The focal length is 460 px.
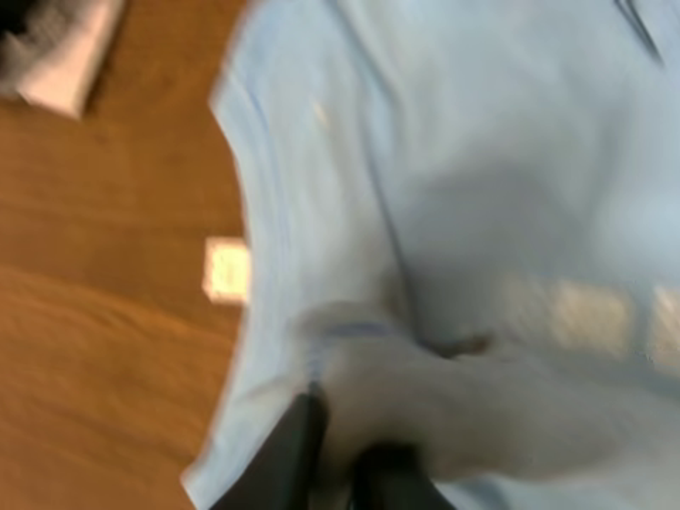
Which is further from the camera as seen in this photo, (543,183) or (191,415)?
(191,415)

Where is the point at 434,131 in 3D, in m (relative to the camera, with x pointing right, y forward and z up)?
(0.039, 0.189, 0.051)

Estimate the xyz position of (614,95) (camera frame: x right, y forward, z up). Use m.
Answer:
(0.100, 0.167, 0.058)

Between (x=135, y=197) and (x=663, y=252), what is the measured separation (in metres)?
0.240

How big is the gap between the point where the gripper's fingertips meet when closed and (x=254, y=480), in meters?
0.036

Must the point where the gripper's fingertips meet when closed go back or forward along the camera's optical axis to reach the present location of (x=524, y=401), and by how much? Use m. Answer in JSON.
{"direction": "forward", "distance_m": 0.085}

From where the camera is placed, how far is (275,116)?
0.700ft

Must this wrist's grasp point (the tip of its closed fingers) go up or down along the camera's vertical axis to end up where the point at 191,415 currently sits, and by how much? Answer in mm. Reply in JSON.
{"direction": "down", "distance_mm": 48}

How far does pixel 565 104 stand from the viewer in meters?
0.173

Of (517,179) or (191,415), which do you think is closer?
(517,179)

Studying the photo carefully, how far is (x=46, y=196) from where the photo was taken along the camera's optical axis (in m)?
0.266

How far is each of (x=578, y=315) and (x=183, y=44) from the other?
0.221 m

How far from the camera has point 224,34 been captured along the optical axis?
223mm

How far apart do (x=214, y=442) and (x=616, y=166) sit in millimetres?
216

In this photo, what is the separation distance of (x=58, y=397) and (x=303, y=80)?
0.746ft

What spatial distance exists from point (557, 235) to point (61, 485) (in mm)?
299

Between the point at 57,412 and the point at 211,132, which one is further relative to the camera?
the point at 57,412

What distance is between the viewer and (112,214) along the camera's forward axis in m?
0.249

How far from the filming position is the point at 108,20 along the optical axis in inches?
9.35

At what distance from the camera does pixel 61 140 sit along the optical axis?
0.856 ft

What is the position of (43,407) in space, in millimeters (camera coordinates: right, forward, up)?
(-176, 270, -91)

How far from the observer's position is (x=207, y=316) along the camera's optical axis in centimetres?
23.0

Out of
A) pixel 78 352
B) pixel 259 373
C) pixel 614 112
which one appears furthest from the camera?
pixel 78 352

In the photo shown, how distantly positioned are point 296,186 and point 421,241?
62 millimetres

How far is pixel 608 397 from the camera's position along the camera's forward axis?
0.171 m

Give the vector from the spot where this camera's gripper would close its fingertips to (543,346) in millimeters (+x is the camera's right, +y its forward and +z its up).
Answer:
(80, 84, -2)

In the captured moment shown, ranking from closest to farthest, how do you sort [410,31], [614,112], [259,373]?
[614,112]
[410,31]
[259,373]
